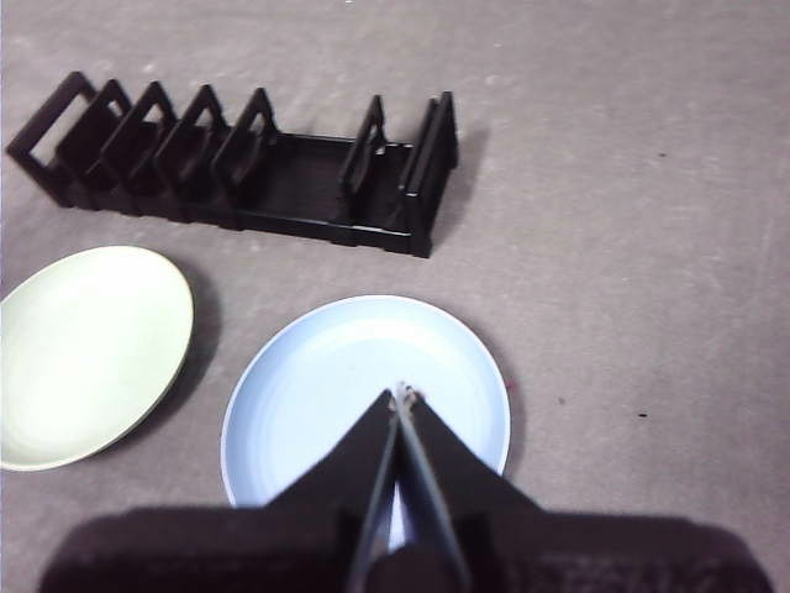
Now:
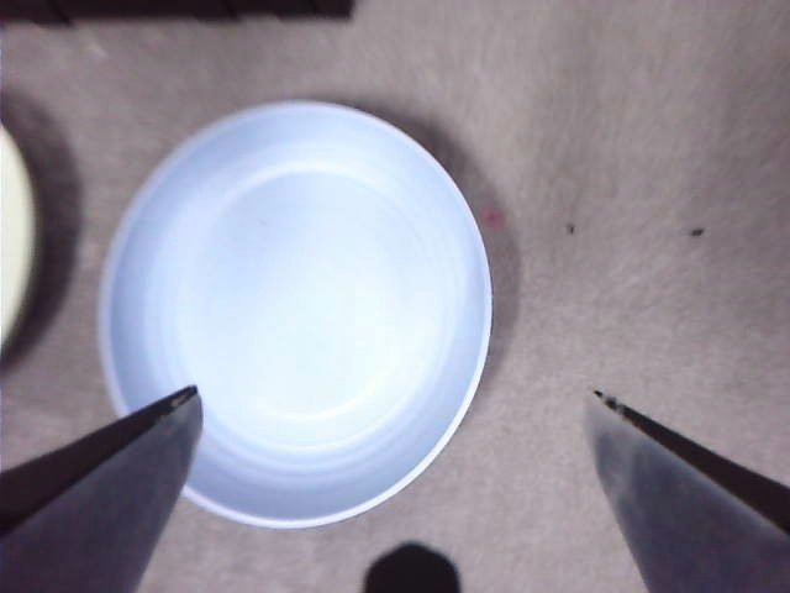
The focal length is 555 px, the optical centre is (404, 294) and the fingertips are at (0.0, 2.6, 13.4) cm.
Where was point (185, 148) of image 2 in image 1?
[308, 313]
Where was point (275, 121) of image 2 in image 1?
[375, 304]
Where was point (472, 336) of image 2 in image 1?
[494, 457]
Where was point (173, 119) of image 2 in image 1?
[301, 296]
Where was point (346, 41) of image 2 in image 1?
[424, 269]
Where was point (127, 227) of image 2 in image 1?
[256, 358]
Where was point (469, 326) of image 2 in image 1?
[492, 449]
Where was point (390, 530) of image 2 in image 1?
out of view
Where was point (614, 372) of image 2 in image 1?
[588, 501]
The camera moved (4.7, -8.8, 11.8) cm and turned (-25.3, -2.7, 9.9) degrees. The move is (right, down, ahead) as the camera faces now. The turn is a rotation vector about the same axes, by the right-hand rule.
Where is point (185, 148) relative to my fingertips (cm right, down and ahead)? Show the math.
Same point in image 1: (308, 313)
Lens distortion: small
Corrected for the turn = (308, 313) rotated by (25.3, 2.7, -9.9) degrees = (311, 73)
Disparity in x = 311 - 185 = 126 px
Pixels from centre = 311 - 404 = -93 px
Depth = (focal length · move right - pixels from centre · move ahead) / disparity = (555 · 4.7 - (-93) · 11.8) / 126 = (2608.5 - (-1097.4)) / 126 = 3705.9 / 126 = 29.4 cm
Right of the camera = (x - centre x) · depth / focal length = (185 - 404) · 29.4 / 555 = -11.6 cm
Down from the camera = (y - centre y) · depth / focal length = (148 - 294) · 29.4 / 555 = -7.7 cm
From the fingertips = (right, down, depth) - fingertips = (-11.6, -7.7, 29.4) - (0.0, 2.6, 13.4) = (-11.6, -10.3, 16.0) cm
Between the fingers? no
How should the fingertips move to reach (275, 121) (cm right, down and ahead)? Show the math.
Same point in image 1: (375, 304)
Lens distortion: small
Corrected for the turn = (375, 304) rotated by (25.3, 2.7, -9.9) degrees = (380, 48)
Disparity in x = 380 - 275 = 105 px
Pixels from centre = 380 - 404 = -24 px
Depth = (focal length · move right - pixels from centre · move ahead) / disparity = (555 · 4.7 - (-24) · 11.8) / 105 = (2608.5 - (-283.2)) / 105 = 2891.7 / 105 = 27.5 cm
Right of the camera = (x - centre x) · depth / focal length = (275 - 404) · 27.5 / 555 = -6.4 cm
Down from the camera = (y - centre y) · depth / focal length = (121 - 294) · 27.5 / 555 = -8.6 cm
From the fingertips = (right, down, depth) - fingertips = (-6.4, -8.6, 27.5) - (0.0, 2.6, 13.4) = (-6.4, -11.2, 14.1) cm
Between the fingers? no
